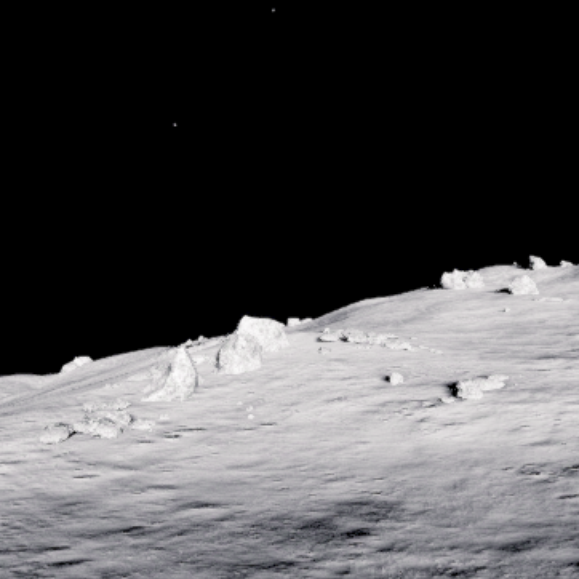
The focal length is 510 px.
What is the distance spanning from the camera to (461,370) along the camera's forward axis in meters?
27.6

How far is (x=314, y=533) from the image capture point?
1179 cm

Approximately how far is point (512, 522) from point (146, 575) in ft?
24.7

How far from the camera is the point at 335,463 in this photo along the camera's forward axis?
17069mm

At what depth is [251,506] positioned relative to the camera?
1380cm

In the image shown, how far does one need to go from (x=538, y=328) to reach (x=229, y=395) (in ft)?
91.3

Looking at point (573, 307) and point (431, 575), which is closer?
point (431, 575)

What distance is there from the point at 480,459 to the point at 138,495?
10023 millimetres

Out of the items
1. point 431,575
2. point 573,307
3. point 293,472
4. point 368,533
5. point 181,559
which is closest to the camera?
point 431,575

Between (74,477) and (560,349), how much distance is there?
96.6 ft

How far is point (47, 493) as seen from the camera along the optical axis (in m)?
15.1

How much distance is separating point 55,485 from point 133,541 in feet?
18.7

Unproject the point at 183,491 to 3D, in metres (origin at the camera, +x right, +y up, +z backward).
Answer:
(-3.17, -5.78, -15.23)

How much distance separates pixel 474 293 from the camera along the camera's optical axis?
74.0 meters

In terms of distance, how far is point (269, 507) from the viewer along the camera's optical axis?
13.6 m

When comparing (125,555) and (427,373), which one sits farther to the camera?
(427,373)

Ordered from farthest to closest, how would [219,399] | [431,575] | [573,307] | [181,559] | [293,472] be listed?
[573,307] → [219,399] → [293,472] → [181,559] → [431,575]

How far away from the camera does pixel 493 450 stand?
17.2 m

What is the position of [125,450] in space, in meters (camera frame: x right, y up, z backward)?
(-6.22, -5.95, -19.31)

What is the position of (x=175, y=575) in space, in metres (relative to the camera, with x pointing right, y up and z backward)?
(-2.15, -5.16, -9.78)

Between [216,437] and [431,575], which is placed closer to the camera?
[431,575]

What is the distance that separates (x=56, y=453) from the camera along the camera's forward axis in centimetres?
1907

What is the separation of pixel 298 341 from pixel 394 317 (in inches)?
1023
